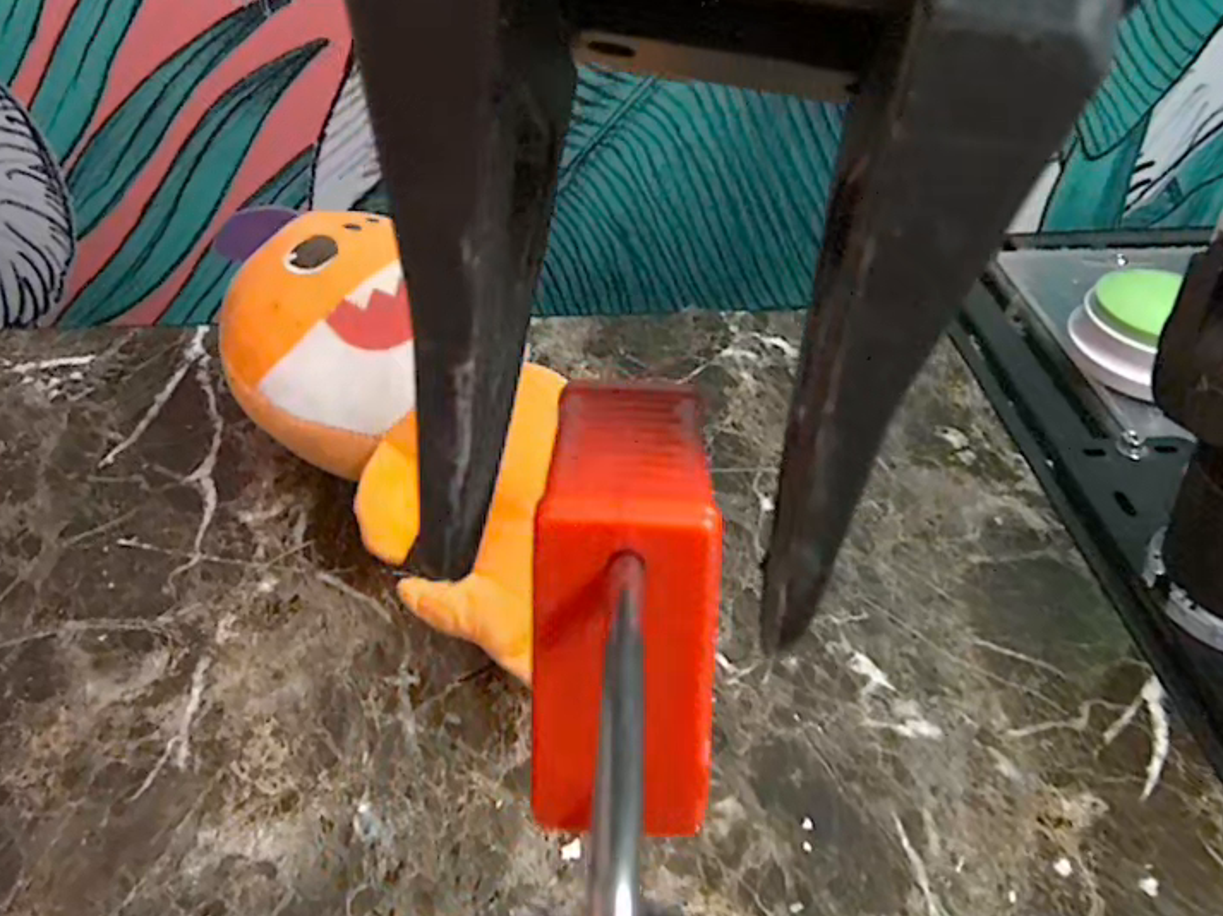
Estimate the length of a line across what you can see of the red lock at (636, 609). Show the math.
Physical size: about 2.0 cm
Edge pixels: (533, 606), (718, 612)
Apparent size = sqrt((718 - 533)^2 + (612 - 606)^2) = 185 px
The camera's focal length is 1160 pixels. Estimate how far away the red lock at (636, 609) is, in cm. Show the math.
Depth = focal length * physical size / apparent size = 1160 * 2.0 / 185 = 12.5 cm
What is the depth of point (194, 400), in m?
0.573
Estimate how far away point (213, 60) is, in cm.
63.6
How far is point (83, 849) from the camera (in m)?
0.373
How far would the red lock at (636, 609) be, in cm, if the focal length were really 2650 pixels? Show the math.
Depth = focal length * physical size / apparent size = 2650 * 2.0 / 185 = 28.6 cm
